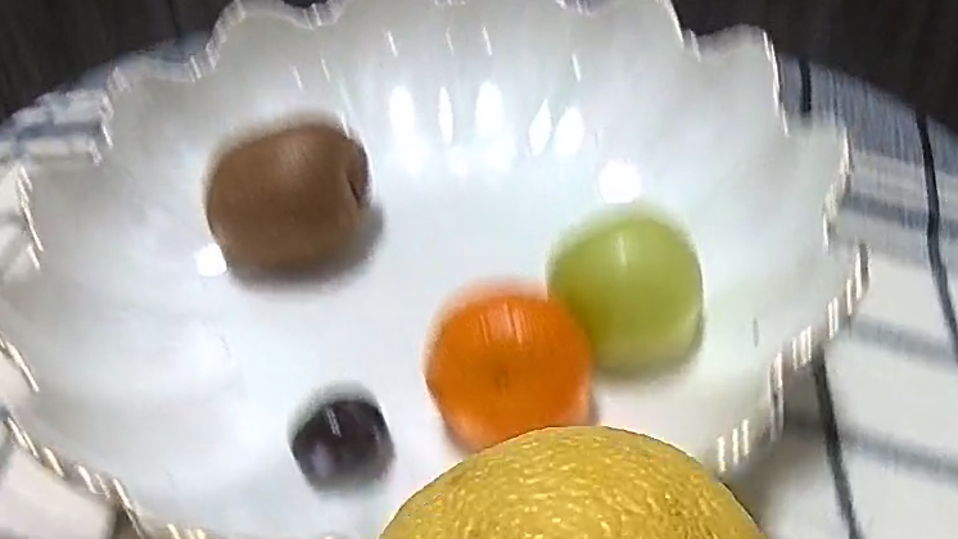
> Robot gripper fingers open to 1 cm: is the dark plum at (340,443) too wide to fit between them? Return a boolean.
True
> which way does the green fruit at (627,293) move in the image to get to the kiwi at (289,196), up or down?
Up
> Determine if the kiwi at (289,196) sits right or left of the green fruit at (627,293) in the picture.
Left
